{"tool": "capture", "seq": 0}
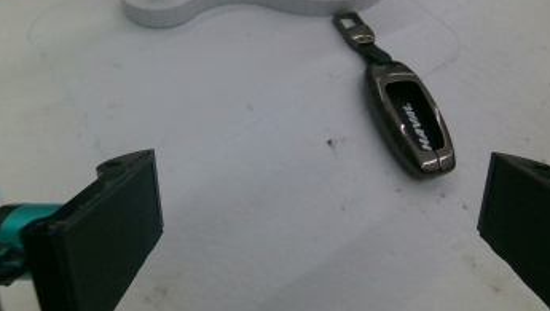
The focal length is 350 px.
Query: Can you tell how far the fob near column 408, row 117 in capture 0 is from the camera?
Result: roughly 21.5 cm
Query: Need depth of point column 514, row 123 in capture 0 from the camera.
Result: roughly 24.1 cm
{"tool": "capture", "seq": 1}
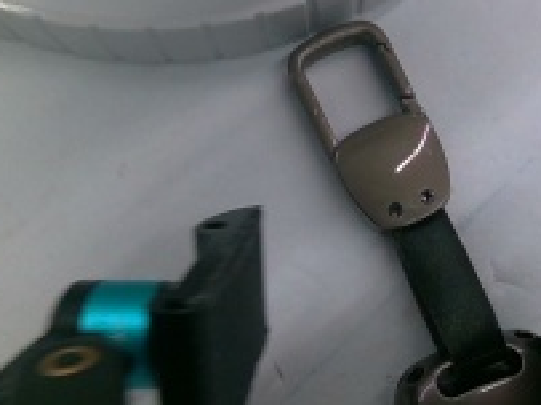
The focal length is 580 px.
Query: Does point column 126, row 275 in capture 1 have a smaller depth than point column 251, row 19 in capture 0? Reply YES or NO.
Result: YES
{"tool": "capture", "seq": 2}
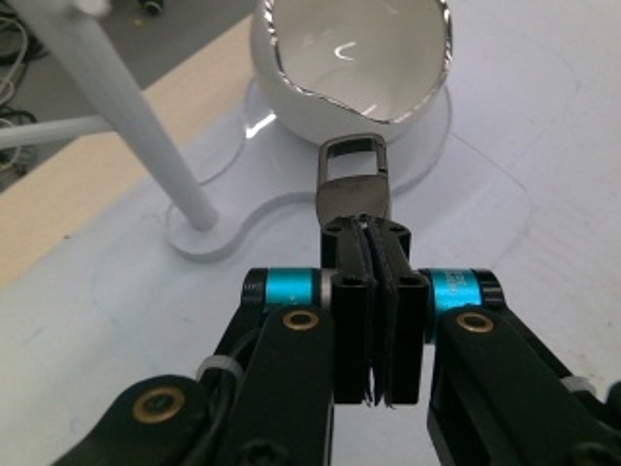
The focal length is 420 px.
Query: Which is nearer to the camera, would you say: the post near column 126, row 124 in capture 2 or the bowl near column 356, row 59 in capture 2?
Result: the post
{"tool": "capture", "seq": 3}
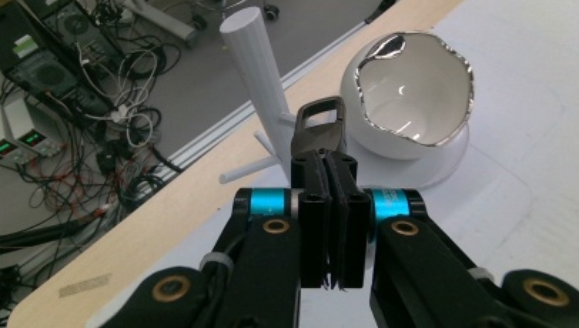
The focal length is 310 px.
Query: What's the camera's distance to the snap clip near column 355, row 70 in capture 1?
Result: roughly 12.1 cm
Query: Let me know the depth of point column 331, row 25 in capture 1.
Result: roughly 12.0 cm
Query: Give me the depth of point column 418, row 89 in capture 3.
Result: roughly 36.1 cm
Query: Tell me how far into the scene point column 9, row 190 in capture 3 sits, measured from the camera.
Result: roughly 127.1 cm
